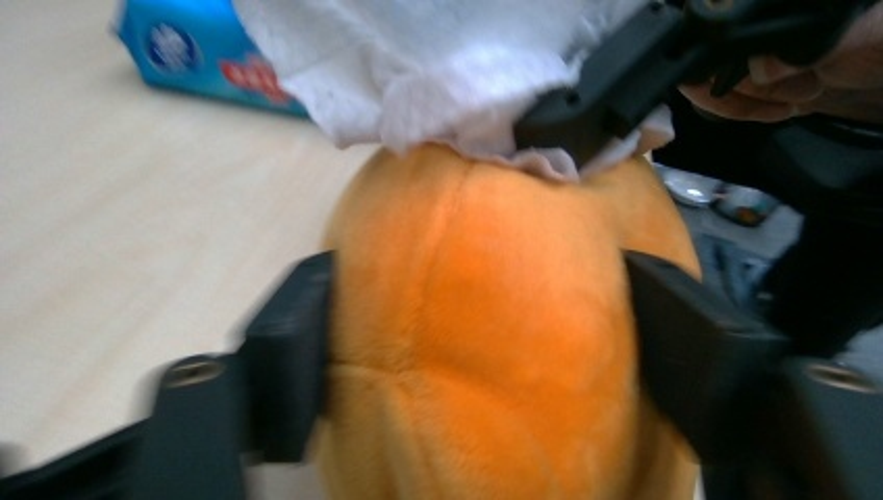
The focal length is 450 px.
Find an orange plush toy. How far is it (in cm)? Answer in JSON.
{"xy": [488, 403], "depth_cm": 7.0}
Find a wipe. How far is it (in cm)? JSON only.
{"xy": [409, 71], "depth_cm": 8.8}
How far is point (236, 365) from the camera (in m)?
0.06
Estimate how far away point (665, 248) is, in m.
0.10
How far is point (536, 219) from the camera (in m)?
0.08
